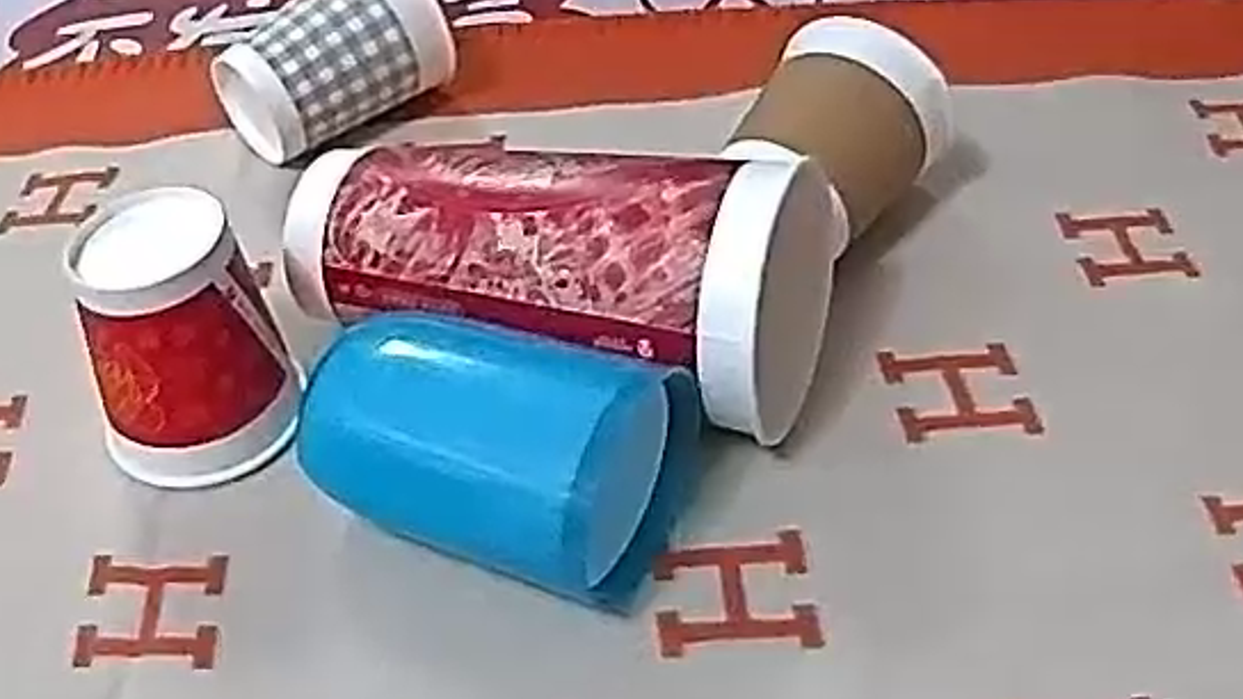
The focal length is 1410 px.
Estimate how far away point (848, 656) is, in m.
0.38
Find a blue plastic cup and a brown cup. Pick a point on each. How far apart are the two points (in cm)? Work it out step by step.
Blue plastic cup: at (476, 439), depth ≈ 38.1 cm
Brown cup: at (857, 99), depth ≈ 48.3 cm
Difference in the image plane ≈ 17.4 cm
Depth difference = 48.3 − 38.1 = 10.2 cm
Straight-line distance = √(difference in the image plane² + depth difference²) = √(17.4² + 10.2²) = 20.2 cm
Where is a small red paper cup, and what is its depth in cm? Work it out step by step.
Pixel: (197, 378)
Opposite edges: (150, 190), (220, 483)
Apparent size = √((220 − 150)² + (483 − 190)²) = 301 px
Real size ≈ 9.8 cm
Distance from the camera = focal length × real size ÷ apparent size = 1410 × 9.8 ÷ 301 = 45.9 cm
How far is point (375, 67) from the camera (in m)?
0.58
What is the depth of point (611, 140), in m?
0.58
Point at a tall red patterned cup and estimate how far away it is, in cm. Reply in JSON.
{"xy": [704, 263], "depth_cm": 39.6}
